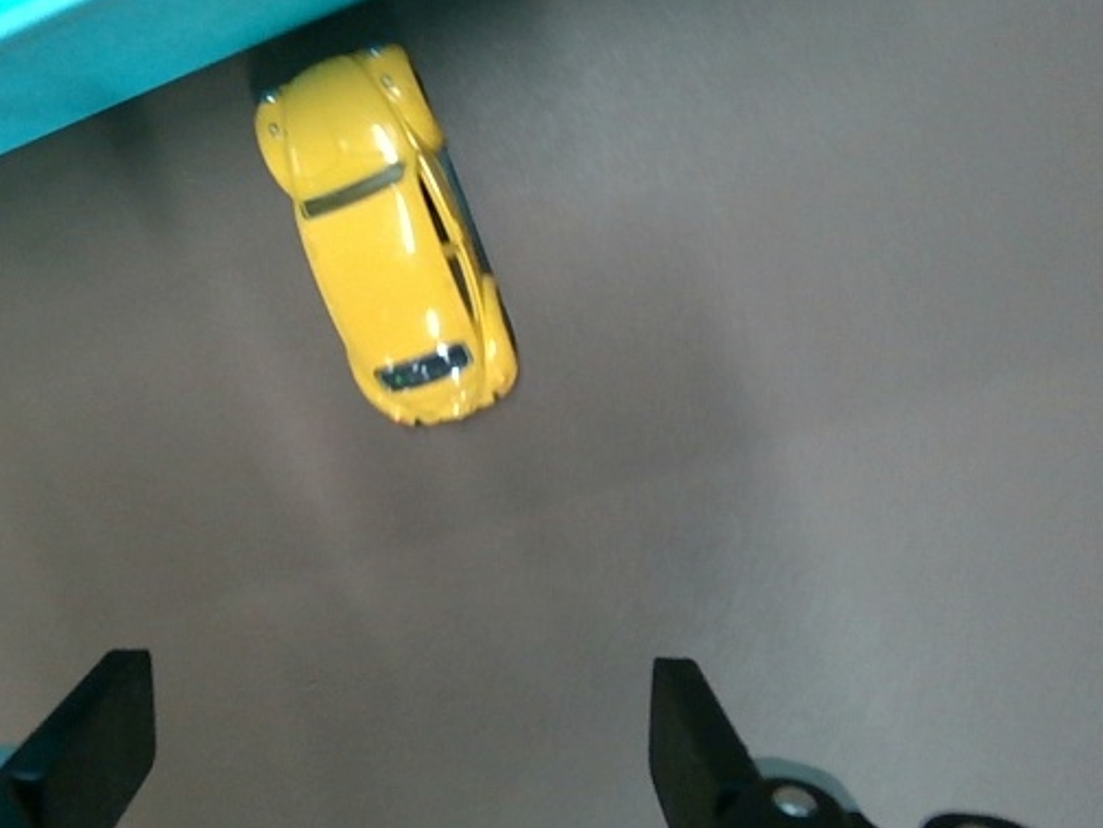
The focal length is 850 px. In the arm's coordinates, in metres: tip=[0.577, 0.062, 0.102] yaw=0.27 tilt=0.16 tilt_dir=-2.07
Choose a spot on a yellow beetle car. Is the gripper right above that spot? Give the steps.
Yellow beetle car: pixel (350, 136)
Where the gripper would land: (461, 513)
Gap right in the picture ≈ -0.025 m
Gap up in the picture ≈ 0.114 m
Picture right, in the arm's axes = (cos(yaw), sin(yaw)) = (cos(0.27), sin(0.27)) = (0.964, 0.267)
Picture up, in the arm's axes = (-sin(yaw), cos(yaw)) = (-0.267, 0.964)
Move = gap right * picture right + gap up * picture up = -0.025 * (0.964, 0.267) + 0.114 * (-0.267, 0.964) = (-0.055, 0.103) m
New position = tip + move = (0.577, 0.062) + (-0.055, 0.103) = (0.522, 0.165) m
Distance to move = sqrt((-0.055)^2 + 0.103^2) = 0.117 m
Lined up (within 0.02 m)? 0.117 >= 0.02, so no
